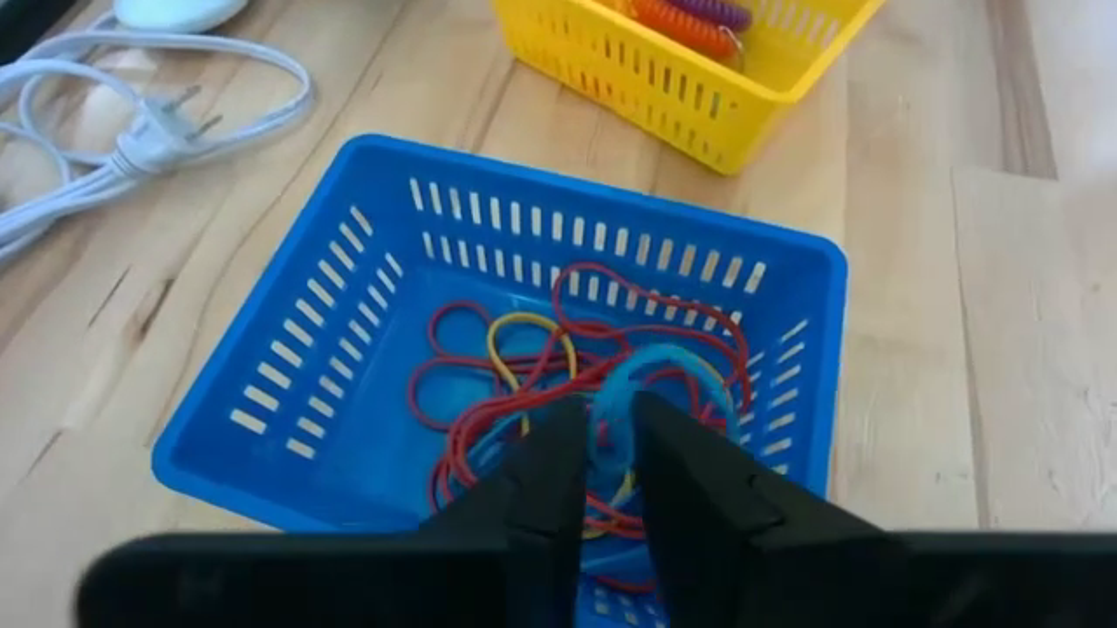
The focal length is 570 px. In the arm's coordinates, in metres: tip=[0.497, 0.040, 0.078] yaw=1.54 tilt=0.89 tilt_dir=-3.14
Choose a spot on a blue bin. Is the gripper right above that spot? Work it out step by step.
Blue bin: at (229, 463)
Going straight down, the gripper lands at: (607, 499)
Offset right in the image ≈ -0.099 m
Offset up in the image ≈ 0.003 m
Image right, in the arm's axes = (cos(yaw), sin(yaw)) = (cos(1.54), sin(1.54)) = (0.031, 1.000)
Image up, in the arm's axes = (-sin(yaw), cos(yaw)) = (-1.000, 0.031)
Move = offset right × image right + offset up × image up = -0.099 × (0.031, 1.000) + 0.003 × (-1.000, 0.031) = (-0.006, -0.099) m
Goal = tip + move = (0.497, 0.040) + (-0.006, -0.099) = (0.491, -0.059) m
Distance to move = √((-0.006)² + (-0.099)²) = 0.099 m
Lined up (within 0.02 m)? 0.099 ≥ 0.02, so no
